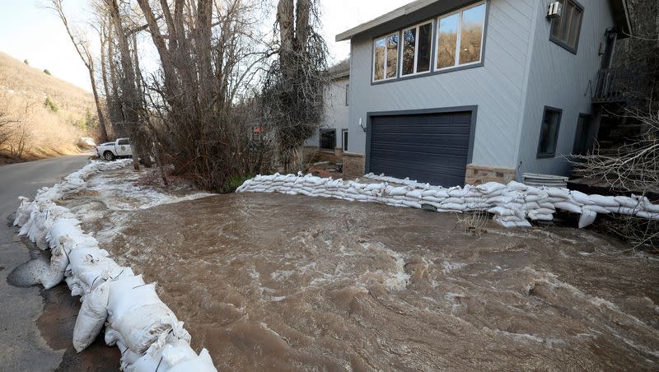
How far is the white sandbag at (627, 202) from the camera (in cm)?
383.8
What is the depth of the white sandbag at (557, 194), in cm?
425.4
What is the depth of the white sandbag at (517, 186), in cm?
454.3
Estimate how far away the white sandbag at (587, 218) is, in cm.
410.5
